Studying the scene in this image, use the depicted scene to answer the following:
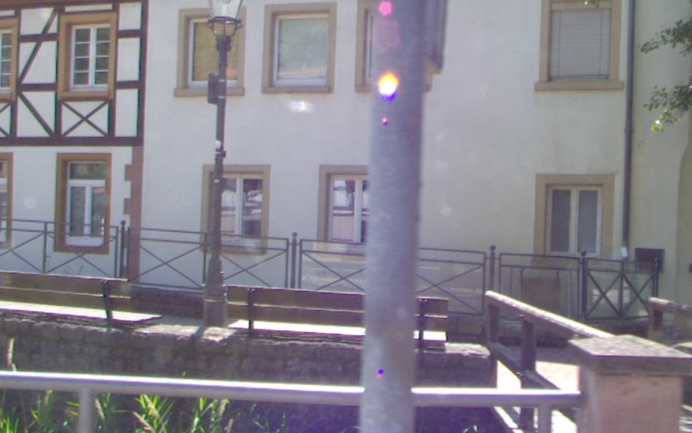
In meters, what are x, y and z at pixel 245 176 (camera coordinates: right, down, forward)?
(-1.88, -0.72, 15.38)

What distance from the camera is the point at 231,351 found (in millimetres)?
7373

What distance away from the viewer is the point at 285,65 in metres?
15.3

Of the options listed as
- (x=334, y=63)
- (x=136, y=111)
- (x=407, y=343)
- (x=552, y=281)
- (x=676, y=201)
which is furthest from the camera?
(x=136, y=111)

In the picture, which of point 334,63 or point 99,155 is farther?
point 99,155

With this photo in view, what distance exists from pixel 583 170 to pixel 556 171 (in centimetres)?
43

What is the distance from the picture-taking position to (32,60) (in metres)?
16.9

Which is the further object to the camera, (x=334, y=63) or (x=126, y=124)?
(x=126, y=124)

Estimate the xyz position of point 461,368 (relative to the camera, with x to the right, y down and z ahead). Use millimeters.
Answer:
(1049, 1328, 7270)

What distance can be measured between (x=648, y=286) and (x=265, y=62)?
7757mm

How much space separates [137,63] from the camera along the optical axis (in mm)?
16046

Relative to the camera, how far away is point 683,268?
13.1m

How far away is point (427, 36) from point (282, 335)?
19.2ft

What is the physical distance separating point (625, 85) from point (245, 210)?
23.5 feet

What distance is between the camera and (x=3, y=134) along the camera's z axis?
17.1 meters

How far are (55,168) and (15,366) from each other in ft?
30.5

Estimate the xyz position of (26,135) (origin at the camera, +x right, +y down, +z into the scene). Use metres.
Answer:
(-6.50, -1.59, 16.85)

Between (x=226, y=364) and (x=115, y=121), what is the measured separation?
32.5ft

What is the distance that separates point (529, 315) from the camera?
5.79 metres

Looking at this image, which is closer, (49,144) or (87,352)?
(87,352)

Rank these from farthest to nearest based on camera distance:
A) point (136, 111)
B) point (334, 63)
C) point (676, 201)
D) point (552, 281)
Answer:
point (136, 111) > point (334, 63) > point (676, 201) > point (552, 281)

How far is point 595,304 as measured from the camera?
11329mm

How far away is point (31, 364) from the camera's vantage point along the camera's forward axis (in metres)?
7.99
